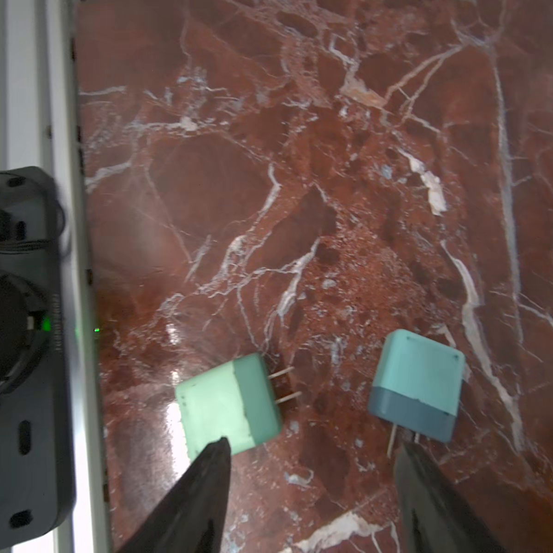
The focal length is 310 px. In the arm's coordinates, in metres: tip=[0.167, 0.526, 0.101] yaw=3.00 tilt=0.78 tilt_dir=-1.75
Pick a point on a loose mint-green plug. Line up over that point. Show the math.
Loose mint-green plug: at (229, 407)
Spot straight below the gripper: (307, 423)
Gap right in the image: about -0.040 m
Gap up in the image: about 0.009 m
Image right, in the arm's axes = (cos(yaw), sin(yaw)) = (cos(3.00), sin(3.00)) = (-0.990, 0.141)
Image up, in the arm's axes = (-sin(yaw), cos(yaw)) = (-0.141, -0.990)
Move = gap right * image right + gap up * image up = -0.040 * (-0.990, 0.141) + 0.009 * (-0.141, -0.990) = (0.038, -0.015) m
Target = tip + move = (0.167, 0.526) + (0.038, -0.015) = (0.205, 0.511) m
Distance to move = sqrt(0.038^2 + (-0.015)^2) = 0.041 m
Lined up already (within 0.02 m)? 0.041 >= 0.02, so no
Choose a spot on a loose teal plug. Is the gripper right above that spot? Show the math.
Loose teal plug: at (417, 388)
Spot straight below the gripper: (307, 423)
Gap right in the image: about 0.057 m
Gap up in the image: about 0.018 m
Image right, in the arm's axes = (cos(yaw), sin(yaw)) = (cos(3.00), sin(3.00)) = (-0.990, 0.141)
Image up, in the arm's axes = (-sin(yaw), cos(yaw)) = (-0.141, -0.990)
Move = gap right * image right + gap up * image up = 0.057 * (-0.990, 0.141) + 0.018 * (-0.141, -0.990) = (-0.059, -0.010) m
Target = tip + move = (0.167, 0.526) + (-0.059, -0.010) = (0.108, 0.516) m
Distance to move = sqrt((-0.059)^2 + (-0.010)^2) = 0.060 m
Lined up (within 0.02 m)? 0.060 >= 0.02, so no
